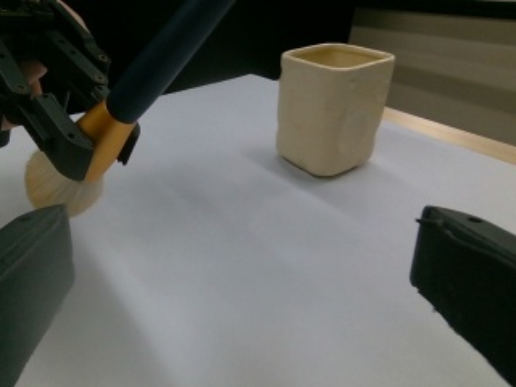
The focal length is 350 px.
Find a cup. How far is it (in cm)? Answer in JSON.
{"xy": [336, 74], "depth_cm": 28.6}
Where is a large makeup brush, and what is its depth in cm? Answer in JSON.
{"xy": [105, 123], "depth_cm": 15.6}
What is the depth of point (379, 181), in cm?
34.0
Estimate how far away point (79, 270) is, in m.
0.257
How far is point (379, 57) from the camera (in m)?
0.322
